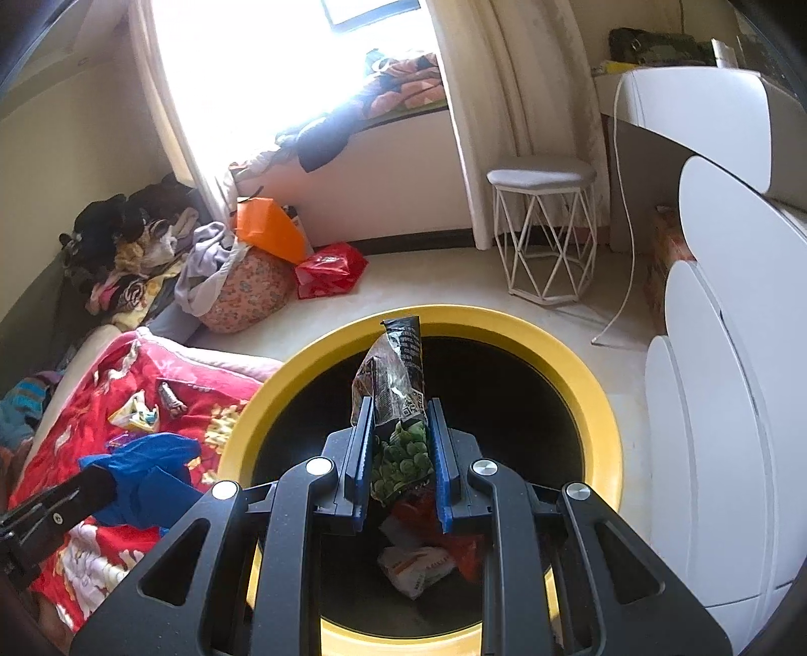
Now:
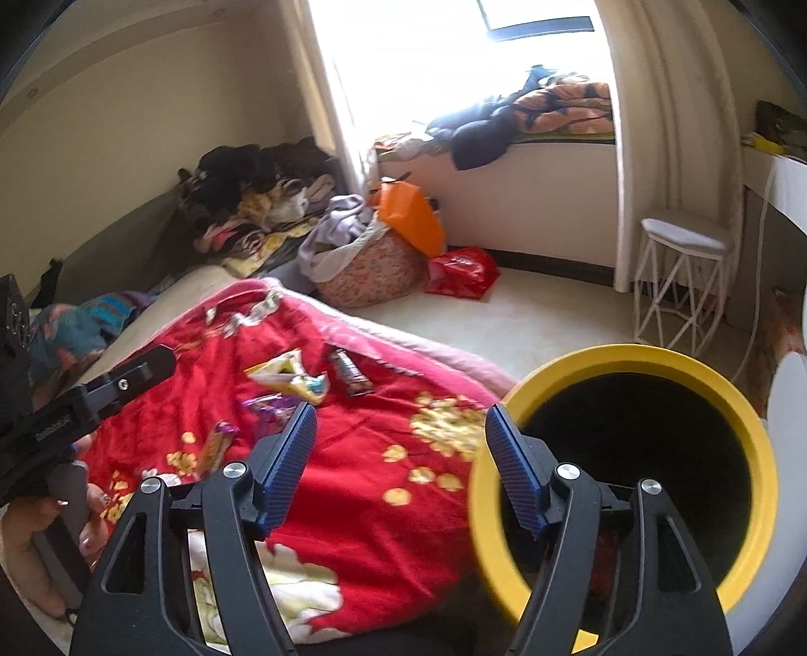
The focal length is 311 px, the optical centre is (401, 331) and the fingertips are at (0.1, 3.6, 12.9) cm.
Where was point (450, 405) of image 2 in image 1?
[232, 411]
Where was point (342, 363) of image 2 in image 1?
[165, 393]
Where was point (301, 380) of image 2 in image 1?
[140, 416]
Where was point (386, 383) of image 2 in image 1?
[194, 403]
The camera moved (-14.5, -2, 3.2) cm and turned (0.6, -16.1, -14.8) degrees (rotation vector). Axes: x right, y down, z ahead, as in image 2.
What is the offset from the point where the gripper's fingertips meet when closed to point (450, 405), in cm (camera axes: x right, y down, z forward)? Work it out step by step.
Same point in image 1: (232, 411)
Lens distortion: too large to triangulate
Depth: about 27.2 cm
Right of the camera: about 4.4 cm
Down from the camera: about 6.7 cm
From the fingertips = (right, down, depth) - fingertips = (4.4, 6.7, 27.2) - (0.1, 3.6, 12.9) = (4.3, 3.1, 14.3) cm
Would the fingertips close on that exact spot? no
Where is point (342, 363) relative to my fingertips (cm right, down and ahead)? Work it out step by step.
Same point in image 1: (165, 393)
Lens distortion: too large to triangulate
Depth: about 33.4 cm
Right of the camera = (x - centre x) * depth / focal length = (342 - 401) * 33.4 / 311 = -6.3 cm
Down from the camera = (y - centre y) * depth / focal length = (363 - 331) * 33.4 / 311 = 3.4 cm
From the fingertips = (right, down, depth) - fingertips = (-6.3, 3.4, 33.4) - (0.1, 3.6, 12.9) = (-6.4, -0.2, 20.5) cm
Would the fingertips close on that exact spot? no
